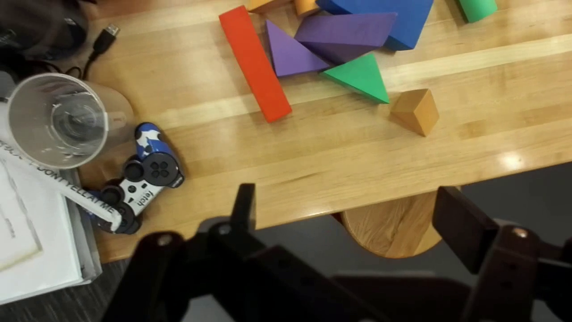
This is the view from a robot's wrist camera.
direct distance the green triangle at (363, 77)–the table at (312, 156) = 0.135 meters.
far object the orange block at (417, 112) vs the table at (312, 156) = The table.
the controller at (139, 190) depth = 0.435 meters.
object width the orange block at (417, 112) = 0.067 meters.
